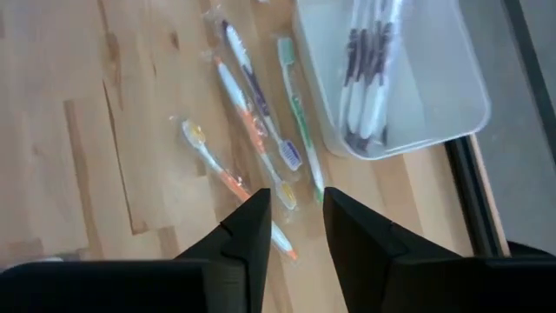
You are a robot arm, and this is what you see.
**Question:** For the next grasp on the toothbrushes at (x=253, y=131), shift left or shift right?
(a) left
(b) right
**Answer:** a

**Question:** How far forward along the approach axis does the toothbrushes at (x=253, y=131) sit relative to the gripper's fingertips?
(a) 86.5 centimeters
(b) 180.8 centimeters
(c) 19.8 centimeters
(d) 41.4 centimeters
**Answer:** c

